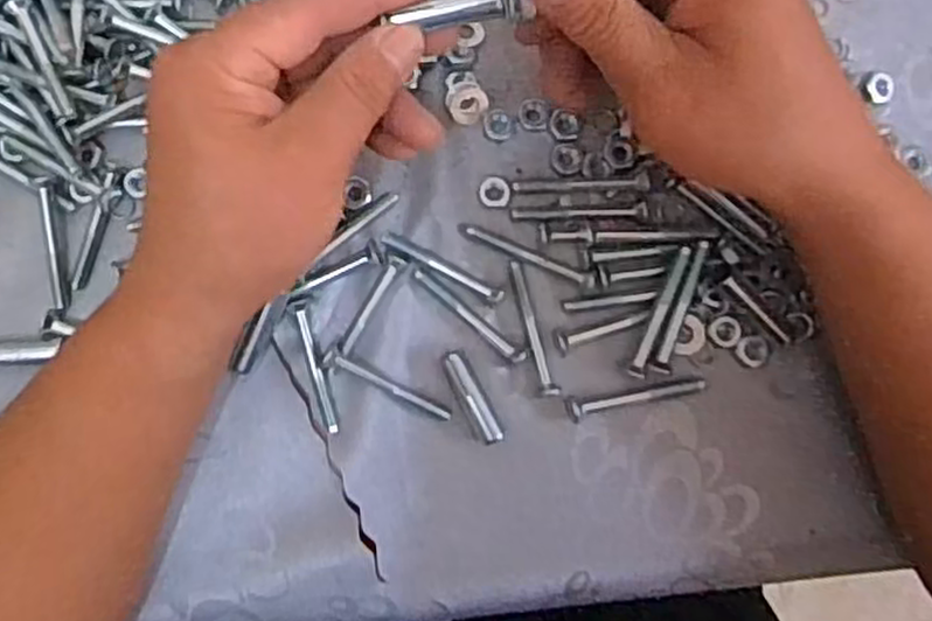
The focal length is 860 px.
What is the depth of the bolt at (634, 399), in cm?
34.9
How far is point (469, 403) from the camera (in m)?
0.344
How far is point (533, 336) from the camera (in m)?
0.350
